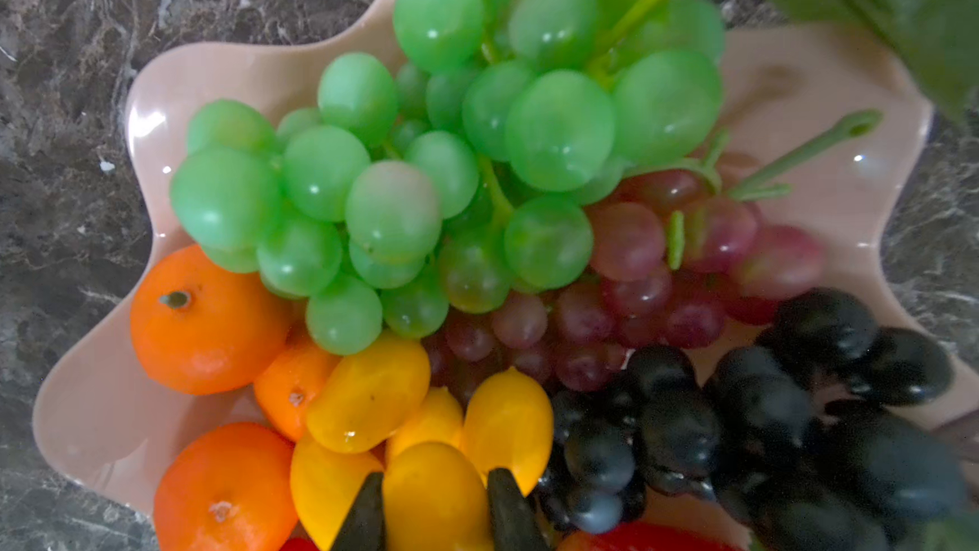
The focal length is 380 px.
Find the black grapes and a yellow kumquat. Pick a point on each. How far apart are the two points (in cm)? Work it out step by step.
Black grapes: at (777, 408), depth ≈ 8.1 cm
Yellow kumquat: at (438, 524), depth ≈ 7.4 cm
Offset across the image ≈ 7.5 cm
Depth offset = 8.1 − 7.4 = 0.7 cm
Straight-line distance = √(offset across the image² + depth offset²) = √(7.5² + 0.7²) = 7.5 cm
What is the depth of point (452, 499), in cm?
7.7
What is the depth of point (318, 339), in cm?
9.2
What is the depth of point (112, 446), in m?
0.119
